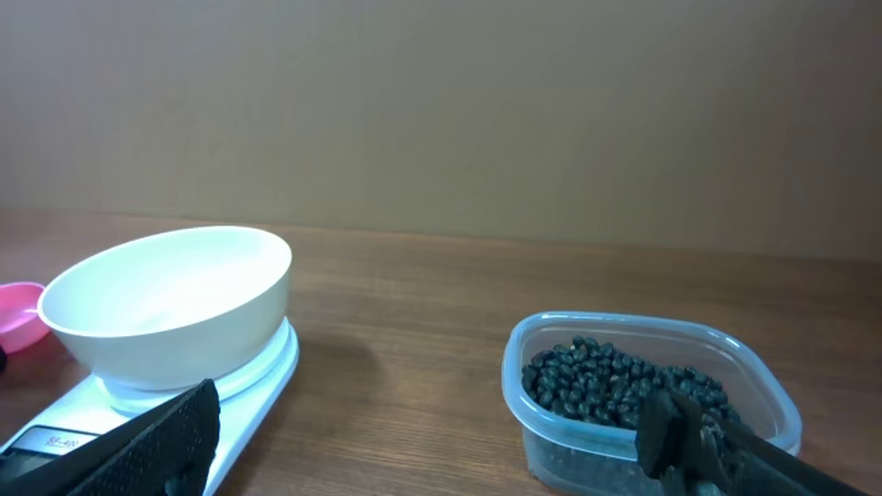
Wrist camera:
[request] if the hand moves 31 centimeters straight ahead, does it still fall short of the white scale located at (x=99, y=405)
Return JSON.
[reply] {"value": false}
[request] The white bowl located at (x=163, y=310): left or right of the hand? Return JSON.
[reply] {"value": "left"}
[request] How far ahead, along the approach direction, is the white bowl located at (x=163, y=310) from the gripper fingers? Report lengths in cm. Return JSON.
[reply] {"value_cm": 25.6}
